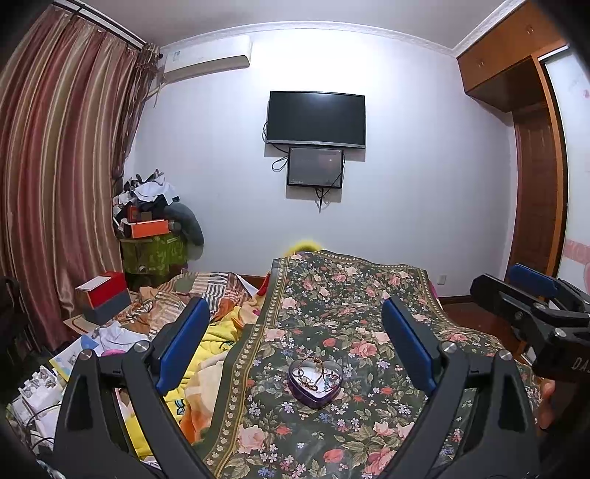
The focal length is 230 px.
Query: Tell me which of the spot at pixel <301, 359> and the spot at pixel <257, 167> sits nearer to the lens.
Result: spot at pixel <301, 359>
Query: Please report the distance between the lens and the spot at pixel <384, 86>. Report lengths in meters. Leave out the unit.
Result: 1.45
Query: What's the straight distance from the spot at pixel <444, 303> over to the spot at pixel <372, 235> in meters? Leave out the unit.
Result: 1.04
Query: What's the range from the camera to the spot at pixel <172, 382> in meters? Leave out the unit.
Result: 0.07
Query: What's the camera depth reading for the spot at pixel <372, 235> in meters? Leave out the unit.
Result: 1.70
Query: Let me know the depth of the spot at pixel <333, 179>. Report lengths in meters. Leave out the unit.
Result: 1.57
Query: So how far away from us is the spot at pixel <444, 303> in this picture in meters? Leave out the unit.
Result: 1.76
